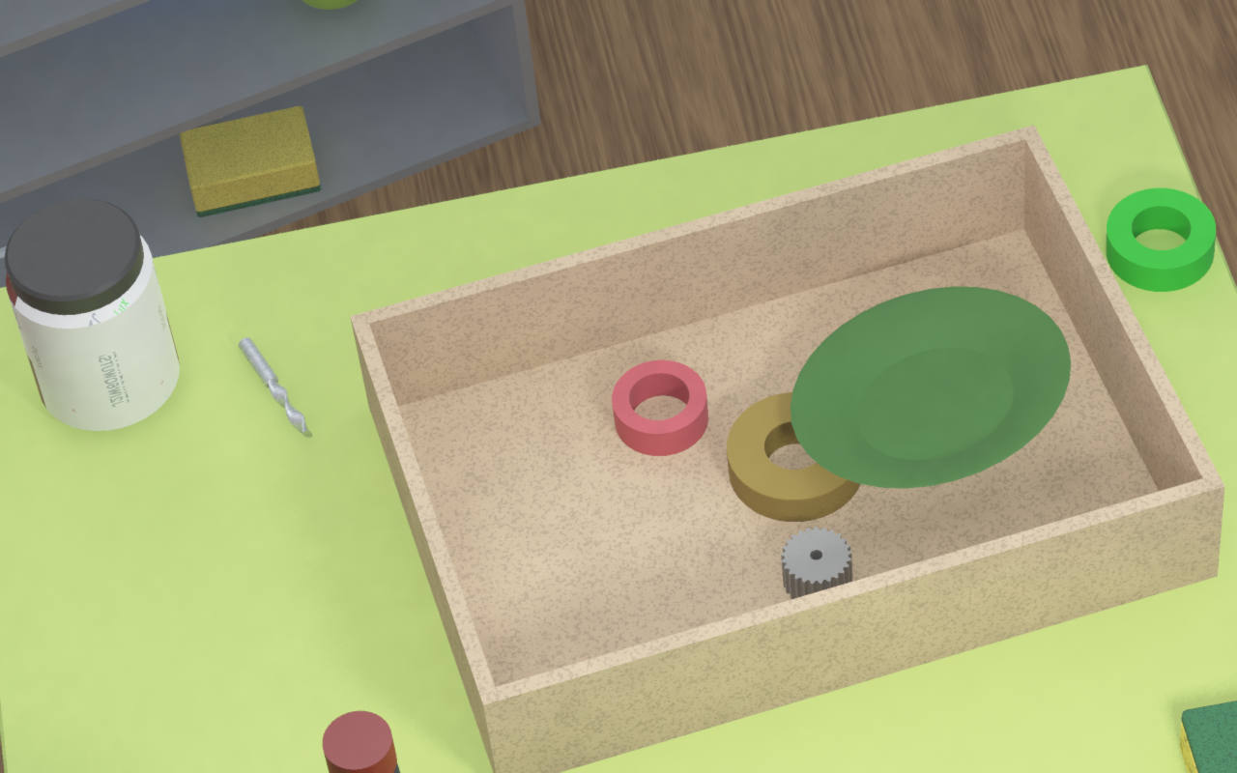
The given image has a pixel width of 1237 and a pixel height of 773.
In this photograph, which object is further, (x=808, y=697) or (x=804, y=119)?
(x=804, y=119)

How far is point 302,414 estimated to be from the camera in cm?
197.8

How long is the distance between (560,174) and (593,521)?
1180 millimetres

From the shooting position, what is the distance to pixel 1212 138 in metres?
3.042

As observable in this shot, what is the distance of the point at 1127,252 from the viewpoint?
198.6 centimetres

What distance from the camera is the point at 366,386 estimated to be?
195.2 cm

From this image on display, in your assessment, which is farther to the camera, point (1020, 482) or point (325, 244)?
point (325, 244)

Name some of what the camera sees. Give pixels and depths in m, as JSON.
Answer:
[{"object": "jar", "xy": [91, 314], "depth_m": 1.914}]

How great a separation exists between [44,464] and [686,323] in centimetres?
35.3

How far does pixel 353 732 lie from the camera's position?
157.1 centimetres

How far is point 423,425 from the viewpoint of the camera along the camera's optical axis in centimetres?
196.9

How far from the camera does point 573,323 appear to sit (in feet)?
6.465

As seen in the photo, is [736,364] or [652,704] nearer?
[652,704]

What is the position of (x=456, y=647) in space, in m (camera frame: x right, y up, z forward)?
(-0.081, -0.130, 1.836)

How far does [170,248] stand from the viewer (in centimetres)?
304.0

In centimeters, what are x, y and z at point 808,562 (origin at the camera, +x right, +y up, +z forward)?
(9.6, -8.9, 186.5)

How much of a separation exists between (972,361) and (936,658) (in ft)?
0.555

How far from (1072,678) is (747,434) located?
0.712ft
